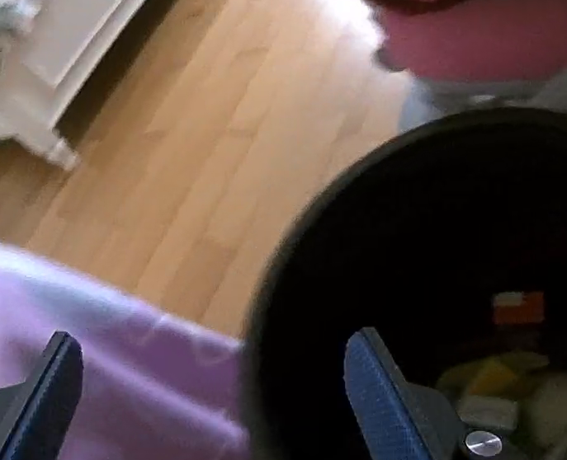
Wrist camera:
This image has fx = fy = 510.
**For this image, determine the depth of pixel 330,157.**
1071 millimetres

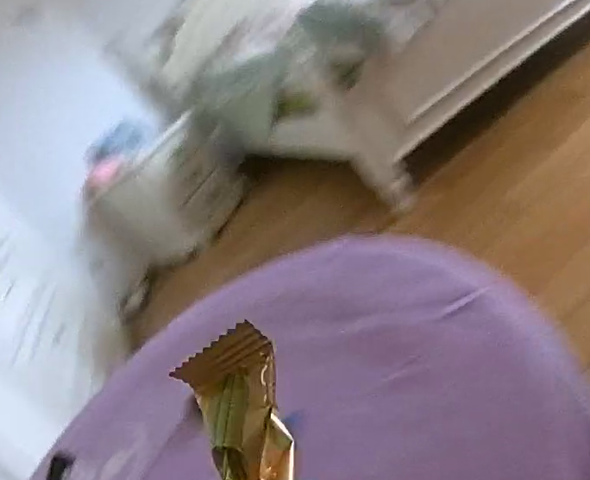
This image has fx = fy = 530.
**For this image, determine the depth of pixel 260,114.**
2554 millimetres

